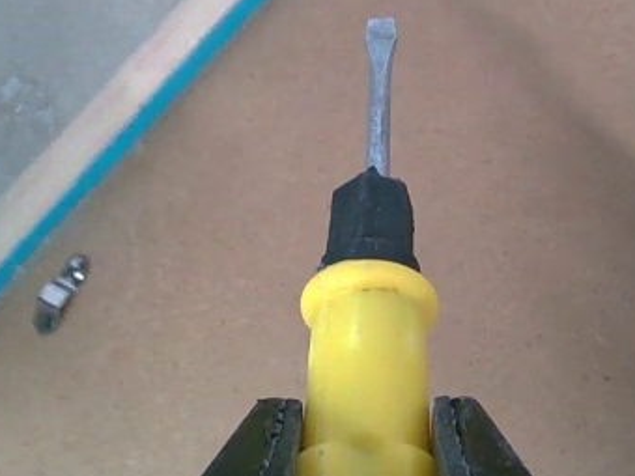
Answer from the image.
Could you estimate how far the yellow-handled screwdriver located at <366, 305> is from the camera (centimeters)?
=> approx. 9.6cm
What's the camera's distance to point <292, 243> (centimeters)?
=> approx. 19.8cm
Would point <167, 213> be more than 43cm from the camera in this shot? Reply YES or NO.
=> NO
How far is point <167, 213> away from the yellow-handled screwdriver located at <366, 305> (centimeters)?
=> approx. 12.9cm
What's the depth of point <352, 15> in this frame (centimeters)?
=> approx. 20.6cm
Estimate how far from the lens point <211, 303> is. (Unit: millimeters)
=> approx. 202mm
